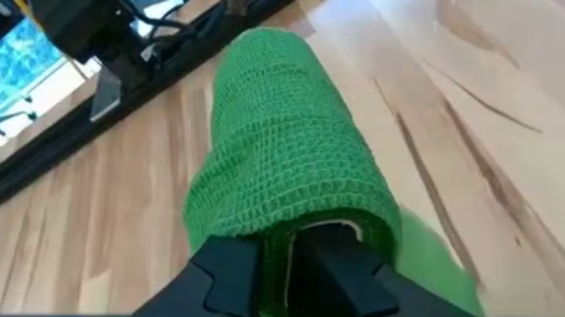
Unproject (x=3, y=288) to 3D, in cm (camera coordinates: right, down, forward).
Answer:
(-32.0, 15.0, 50.7)

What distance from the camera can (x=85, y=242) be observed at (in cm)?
47.3

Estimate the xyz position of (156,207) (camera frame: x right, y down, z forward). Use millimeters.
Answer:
(-122, 47, 444)

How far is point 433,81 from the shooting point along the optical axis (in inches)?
14.03

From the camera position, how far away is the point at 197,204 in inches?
4.27

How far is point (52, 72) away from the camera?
342.4 centimetres

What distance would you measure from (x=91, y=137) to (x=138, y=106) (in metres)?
0.083

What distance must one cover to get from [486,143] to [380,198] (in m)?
0.234

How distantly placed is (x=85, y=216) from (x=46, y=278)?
0.076m

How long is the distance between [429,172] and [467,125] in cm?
3.9

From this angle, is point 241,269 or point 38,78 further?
point 38,78

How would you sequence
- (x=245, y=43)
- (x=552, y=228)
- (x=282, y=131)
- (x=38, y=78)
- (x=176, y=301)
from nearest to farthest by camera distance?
(x=176, y=301) → (x=282, y=131) → (x=245, y=43) → (x=552, y=228) → (x=38, y=78)

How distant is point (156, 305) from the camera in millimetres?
61

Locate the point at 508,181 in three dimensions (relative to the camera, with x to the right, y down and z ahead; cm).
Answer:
(12.5, 1.3, 28.4)

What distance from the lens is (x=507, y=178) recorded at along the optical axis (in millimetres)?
286

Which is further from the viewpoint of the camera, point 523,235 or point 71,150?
point 71,150

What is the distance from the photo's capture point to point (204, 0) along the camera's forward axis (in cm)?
66.3

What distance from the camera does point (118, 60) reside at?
0.543 metres

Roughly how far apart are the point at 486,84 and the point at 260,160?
0.273 metres

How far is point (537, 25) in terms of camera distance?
1.108 feet

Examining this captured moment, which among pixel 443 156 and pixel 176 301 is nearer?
pixel 176 301

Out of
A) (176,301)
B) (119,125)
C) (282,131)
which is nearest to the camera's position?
(176,301)

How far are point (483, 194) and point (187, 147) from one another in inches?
11.22
